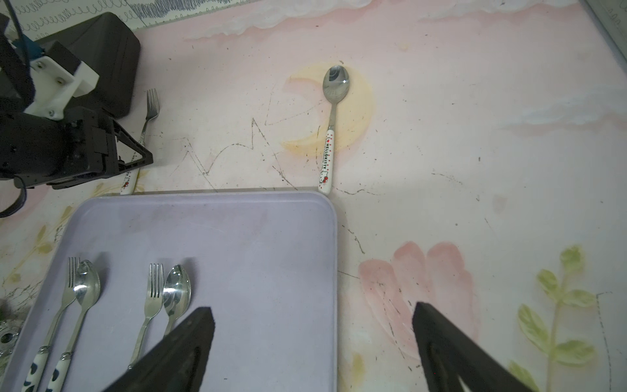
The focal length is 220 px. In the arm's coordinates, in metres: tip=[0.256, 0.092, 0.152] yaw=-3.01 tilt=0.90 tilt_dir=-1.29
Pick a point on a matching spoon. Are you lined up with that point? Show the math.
Matching spoon: at (330, 129)
Spot straight below the gripper: (336, 306)
Offset right in the image ≈ 0.001 m
Offset up in the image ≈ 0.192 m
Image right, in the arm's axes = (cos(yaw), sin(yaw)) = (cos(-3.01), sin(-3.01)) = (-0.991, -0.131)
Image up, in the arm's axes = (-sin(yaw), cos(yaw)) = (0.131, -0.991)
Move = offset right × image right + offset up × image up = 0.001 × (-0.991, -0.131) + 0.192 × (0.131, -0.991) = (0.024, -0.190) m
Goal = tip + move = (0.256, 0.092) + (0.024, -0.190) = (0.280, -0.098) m
Length of the move = √(0.024² + (-0.190)²) = 0.192 m
Lined up (within 0.02 m)? 0.192 ≥ 0.02, so no
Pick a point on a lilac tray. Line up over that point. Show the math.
Lilac tray: at (264, 254)
Spot straight below the gripper: (336, 306)
Offset right in the image ≈ -0.080 m
Offset up in the image ≈ 0.049 m
Image right, in the arm's axes = (cos(yaw), sin(yaw)) = (cos(-3.01), sin(-3.01)) = (-0.991, -0.131)
Image up, in the arm's axes = (-sin(yaw), cos(yaw)) = (0.131, -0.991)
Move = offset right × image right + offset up × image up = -0.080 × (-0.991, -0.131) + 0.049 × (0.131, -0.991) = (0.086, -0.038) m
Goal = tip + move = (0.256, 0.092) + (0.086, -0.038) = (0.342, 0.054) m
Length of the move = √(0.086² + (-0.038)²) = 0.094 m
Lined up already (within 0.02 m)? 0.094 ≥ 0.02, so no
